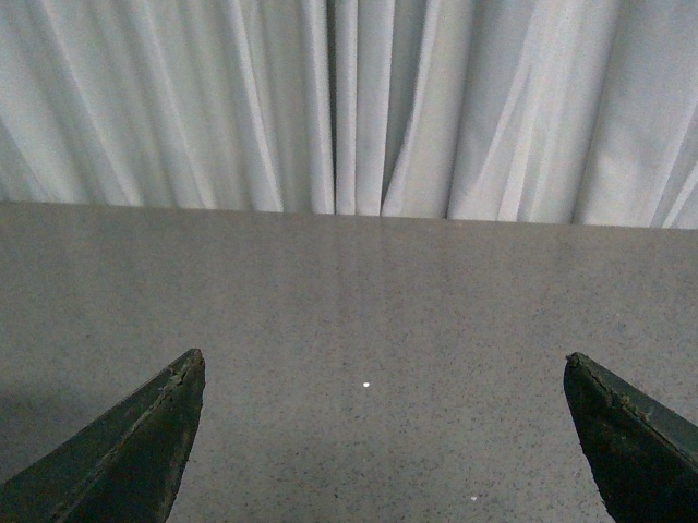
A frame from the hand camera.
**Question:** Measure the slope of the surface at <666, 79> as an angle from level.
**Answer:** about 83 degrees

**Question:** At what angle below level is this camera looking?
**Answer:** about 32 degrees

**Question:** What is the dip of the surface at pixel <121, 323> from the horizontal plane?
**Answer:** about 0 degrees

